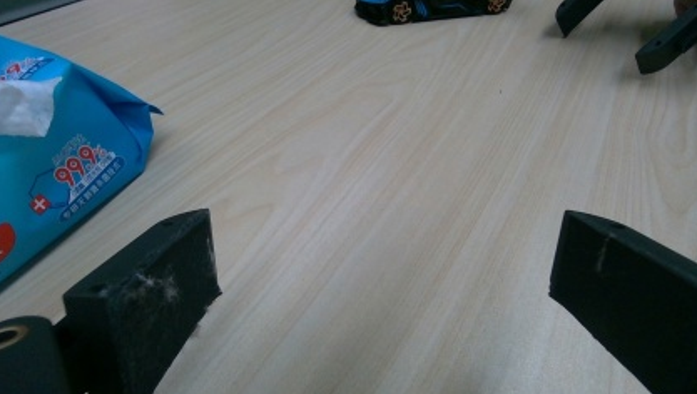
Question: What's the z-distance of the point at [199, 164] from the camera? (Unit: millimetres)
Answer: 199 millimetres.

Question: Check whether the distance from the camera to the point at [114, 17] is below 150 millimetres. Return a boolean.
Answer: False

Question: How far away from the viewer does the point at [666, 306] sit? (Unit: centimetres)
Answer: 6.2 centimetres.

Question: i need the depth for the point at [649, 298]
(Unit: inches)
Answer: 2.5 inches.

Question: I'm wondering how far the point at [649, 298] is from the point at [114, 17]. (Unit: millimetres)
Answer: 441 millimetres.

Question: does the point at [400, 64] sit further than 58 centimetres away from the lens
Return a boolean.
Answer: False

